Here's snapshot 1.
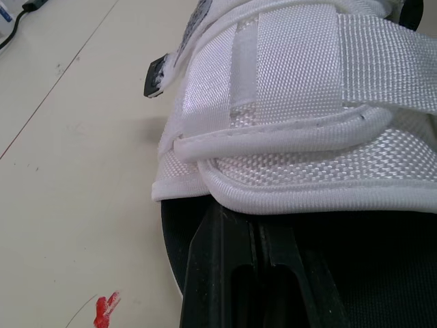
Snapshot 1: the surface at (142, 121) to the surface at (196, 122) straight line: 96 mm
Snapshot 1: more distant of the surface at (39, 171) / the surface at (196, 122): the surface at (39, 171)
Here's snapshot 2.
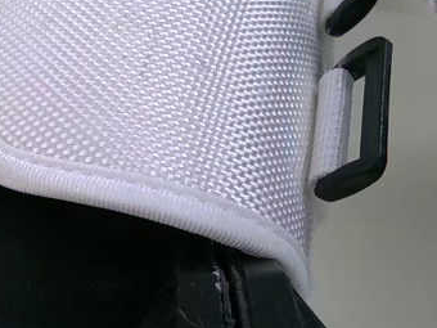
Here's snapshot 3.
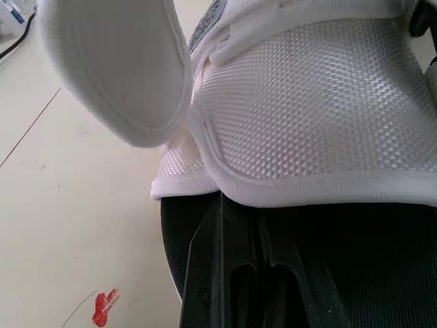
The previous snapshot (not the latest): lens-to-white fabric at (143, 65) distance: 91 mm
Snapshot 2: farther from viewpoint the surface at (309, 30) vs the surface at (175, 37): the surface at (309, 30)
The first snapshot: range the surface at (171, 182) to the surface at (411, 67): 74 mm
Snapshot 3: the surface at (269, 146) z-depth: 67 mm
